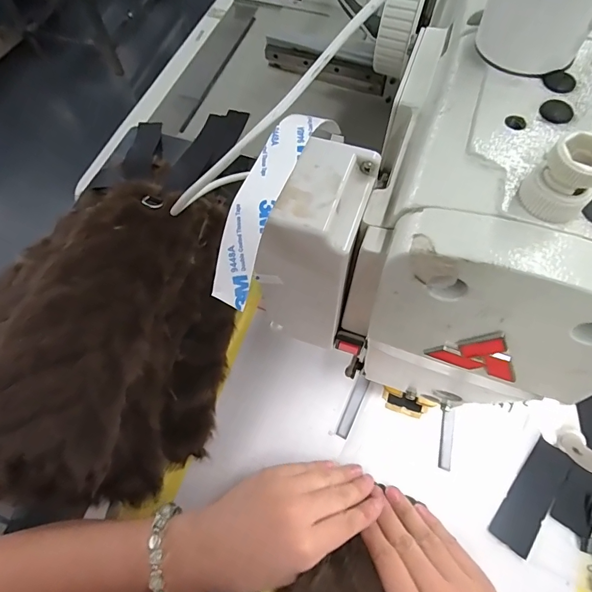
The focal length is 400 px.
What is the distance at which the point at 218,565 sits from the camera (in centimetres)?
25.8

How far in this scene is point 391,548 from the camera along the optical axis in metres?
0.282

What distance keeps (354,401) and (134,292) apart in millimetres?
214

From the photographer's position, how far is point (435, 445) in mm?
341

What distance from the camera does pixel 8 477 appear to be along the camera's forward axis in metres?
0.300

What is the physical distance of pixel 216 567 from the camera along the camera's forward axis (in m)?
0.258

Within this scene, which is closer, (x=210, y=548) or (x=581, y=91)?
(x=581, y=91)

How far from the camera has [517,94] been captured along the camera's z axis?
0.504 feet

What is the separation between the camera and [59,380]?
0.305 metres

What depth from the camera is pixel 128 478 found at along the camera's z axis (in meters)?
0.320

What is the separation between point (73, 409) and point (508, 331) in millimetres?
302

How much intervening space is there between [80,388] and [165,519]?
117mm

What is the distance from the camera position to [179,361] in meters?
0.362

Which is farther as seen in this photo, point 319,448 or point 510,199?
point 319,448

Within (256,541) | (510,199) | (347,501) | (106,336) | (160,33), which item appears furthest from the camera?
(160,33)

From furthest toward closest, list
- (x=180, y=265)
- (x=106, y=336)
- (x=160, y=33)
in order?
(x=160, y=33), (x=180, y=265), (x=106, y=336)

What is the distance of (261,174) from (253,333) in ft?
0.811

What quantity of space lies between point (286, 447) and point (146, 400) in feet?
0.409

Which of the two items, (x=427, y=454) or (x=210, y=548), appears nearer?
(x=210, y=548)

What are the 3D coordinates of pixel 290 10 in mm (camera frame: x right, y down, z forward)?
(-8, -446, 622)

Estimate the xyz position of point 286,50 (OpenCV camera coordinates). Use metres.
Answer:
(-0.013, -0.308, 0.500)

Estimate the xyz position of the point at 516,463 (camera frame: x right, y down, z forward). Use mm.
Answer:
(185, 141, 334)

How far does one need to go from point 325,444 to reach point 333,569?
9.3cm
